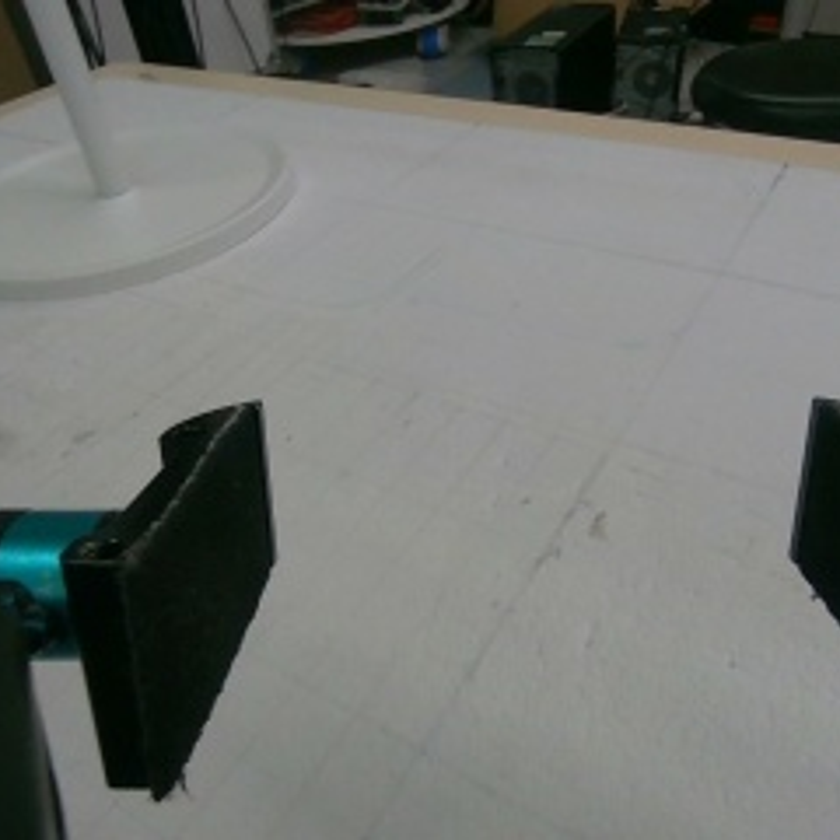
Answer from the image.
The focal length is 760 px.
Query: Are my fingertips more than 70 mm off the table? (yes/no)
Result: yes
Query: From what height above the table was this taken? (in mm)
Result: 186 mm
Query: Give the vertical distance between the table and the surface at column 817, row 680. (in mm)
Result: 0 mm
